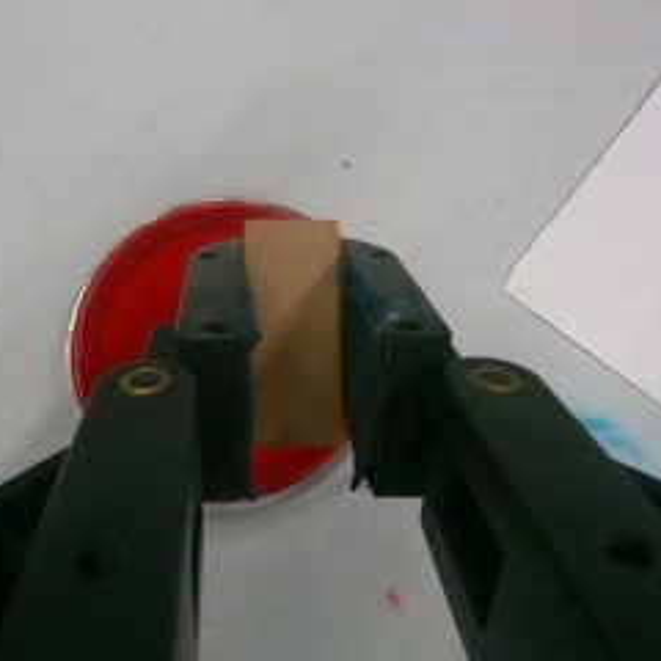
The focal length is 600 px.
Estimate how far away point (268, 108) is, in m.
0.178
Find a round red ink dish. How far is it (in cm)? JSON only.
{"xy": [128, 301], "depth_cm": 15.2}
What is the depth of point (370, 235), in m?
0.167
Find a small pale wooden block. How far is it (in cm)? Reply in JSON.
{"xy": [290, 246], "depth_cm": 10.2}
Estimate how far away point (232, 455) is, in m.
0.085
